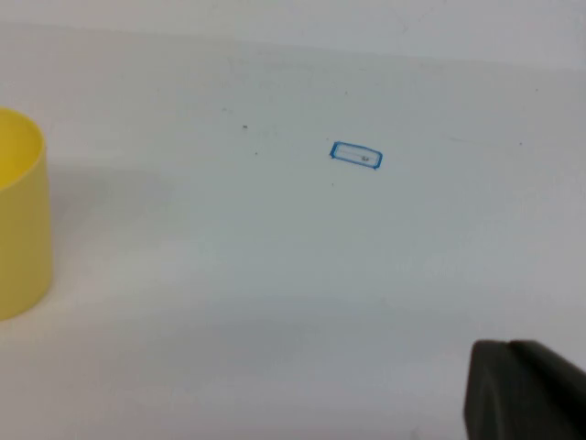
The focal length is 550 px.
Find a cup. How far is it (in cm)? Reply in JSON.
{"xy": [19, 215], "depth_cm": 24.4}
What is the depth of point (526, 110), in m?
0.501
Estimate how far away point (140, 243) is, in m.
0.331
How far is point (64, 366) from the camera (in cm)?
26.8
